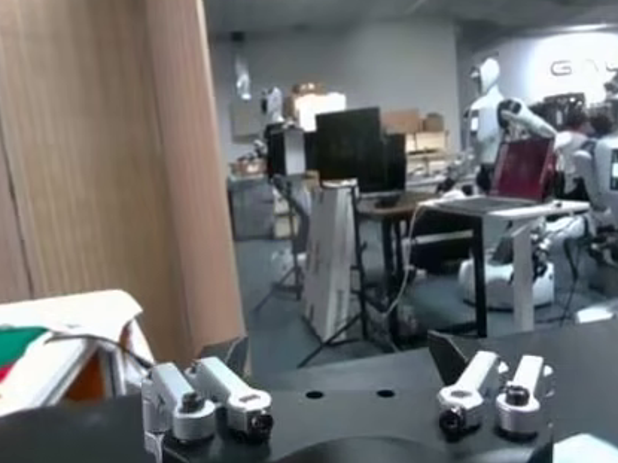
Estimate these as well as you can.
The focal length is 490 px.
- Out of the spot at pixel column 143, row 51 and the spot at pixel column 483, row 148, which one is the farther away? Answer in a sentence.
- The spot at pixel column 483, row 148 is the farther one.
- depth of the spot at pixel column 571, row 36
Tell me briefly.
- 663 cm or so.
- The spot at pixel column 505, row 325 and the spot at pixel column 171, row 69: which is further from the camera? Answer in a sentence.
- It's the spot at pixel column 505, row 325.
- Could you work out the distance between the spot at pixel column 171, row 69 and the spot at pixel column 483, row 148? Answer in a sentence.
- My estimate is 201 cm.
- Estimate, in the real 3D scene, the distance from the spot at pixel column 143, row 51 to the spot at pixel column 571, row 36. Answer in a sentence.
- That's roughly 680 cm.
